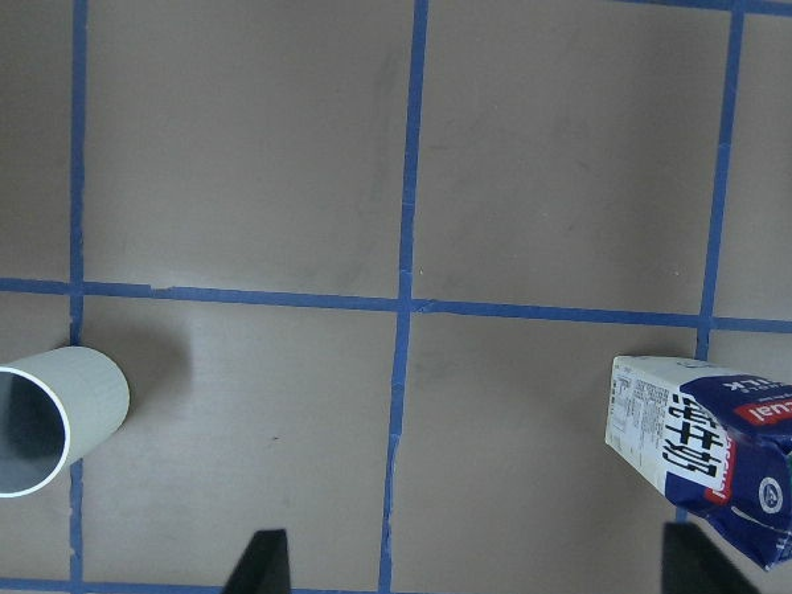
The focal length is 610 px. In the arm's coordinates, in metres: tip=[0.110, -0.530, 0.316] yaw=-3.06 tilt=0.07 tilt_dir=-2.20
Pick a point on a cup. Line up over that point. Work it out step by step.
Cup: pixel (62, 396)
Going straight down, the gripper lands at: (423, 369)
Offset right in the picture: about -0.228 m
Offset up in the picture: about 0.002 m
Picture right, in the arm's axes = (cos(yaw), sin(yaw)) = (cos(-3.06), sin(-3.06)) = (-0.997, -0.082)
Picture up, in the arm's axes = (-sin(yaw), cos(yaw)) = (0.082, -0.997)
Move = offset right * picture right + offset up * picture up = -0.228 * (-0.997, -0.082) + 0.002 * (0.082, -0.997) = (0.227, 0.017) m
New position = tip + move = (0.110, -0.530) + (0.227, 0.017) = (0.337, -0.513) m
Distance to move = sqrt(0.227^2 + 0.017^2) = 0.228 m
Lined up before moving (within 0.02 m)? 0.228 >= 0.02, so no
